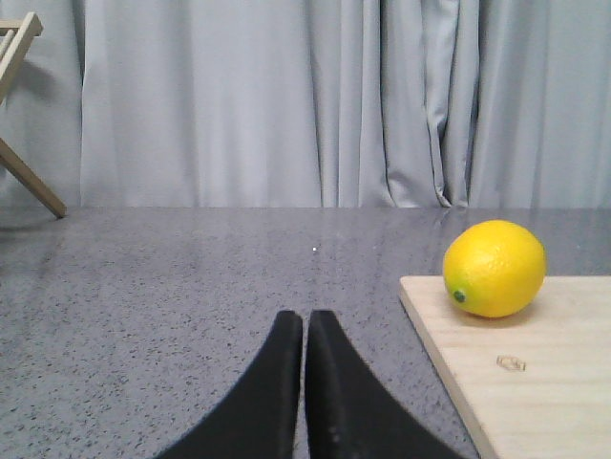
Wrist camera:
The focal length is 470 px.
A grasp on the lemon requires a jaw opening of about 7 cm.
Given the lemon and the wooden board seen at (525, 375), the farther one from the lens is the lemon.
